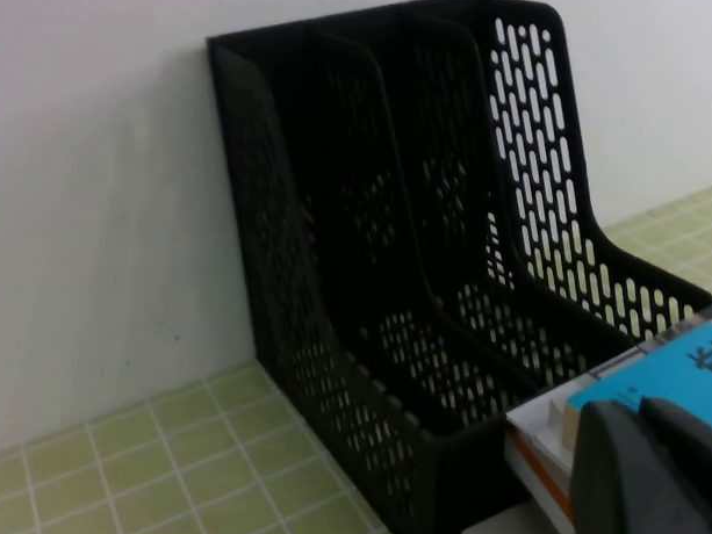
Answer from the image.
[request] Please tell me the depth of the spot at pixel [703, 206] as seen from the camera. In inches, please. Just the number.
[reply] 33.1
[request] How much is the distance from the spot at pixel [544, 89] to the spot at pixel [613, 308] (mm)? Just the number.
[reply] 180
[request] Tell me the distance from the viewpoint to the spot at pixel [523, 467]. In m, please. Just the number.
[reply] 0.383
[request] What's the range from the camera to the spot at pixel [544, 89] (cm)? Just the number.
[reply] 55.9
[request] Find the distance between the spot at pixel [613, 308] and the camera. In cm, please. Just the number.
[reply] 55.6
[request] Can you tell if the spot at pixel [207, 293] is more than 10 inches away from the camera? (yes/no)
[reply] Yes
